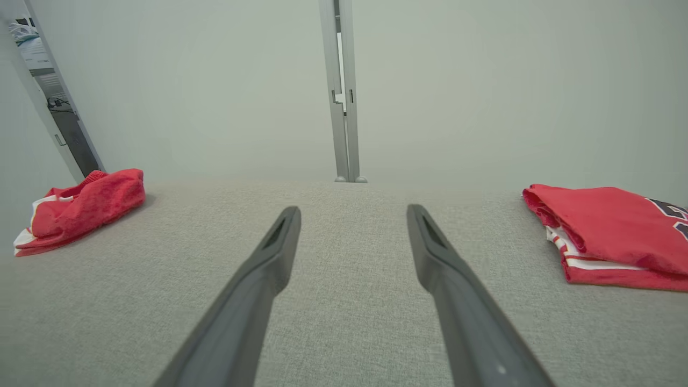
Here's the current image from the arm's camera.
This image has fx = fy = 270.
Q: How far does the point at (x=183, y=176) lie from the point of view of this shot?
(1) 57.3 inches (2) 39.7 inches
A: 2
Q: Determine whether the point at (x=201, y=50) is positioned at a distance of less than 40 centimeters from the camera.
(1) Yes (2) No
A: 2
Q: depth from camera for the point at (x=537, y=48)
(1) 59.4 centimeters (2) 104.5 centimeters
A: 1
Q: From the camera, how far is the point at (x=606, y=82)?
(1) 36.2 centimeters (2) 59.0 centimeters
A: 2
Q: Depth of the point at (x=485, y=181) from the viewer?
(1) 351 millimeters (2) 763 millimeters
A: 2
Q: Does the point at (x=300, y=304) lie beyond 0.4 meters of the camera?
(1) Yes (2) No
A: 2
